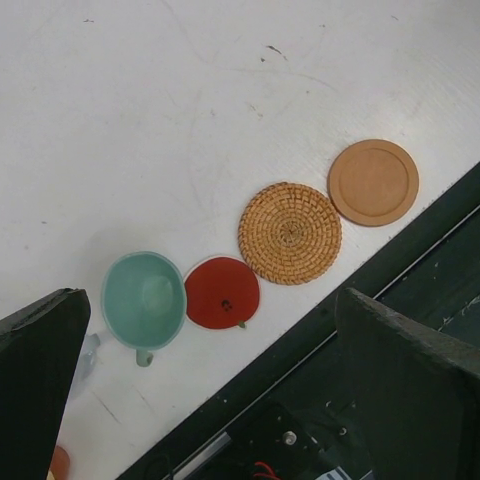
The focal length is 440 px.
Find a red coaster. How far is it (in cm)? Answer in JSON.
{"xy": [223, 287], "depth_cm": 47.1}
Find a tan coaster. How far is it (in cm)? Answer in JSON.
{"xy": [290, 230], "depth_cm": 45.9}
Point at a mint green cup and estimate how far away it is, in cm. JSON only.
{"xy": [143, 294], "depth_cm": 47.8}
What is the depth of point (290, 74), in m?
0.465
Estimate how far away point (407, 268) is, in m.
0.455
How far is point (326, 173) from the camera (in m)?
0.459
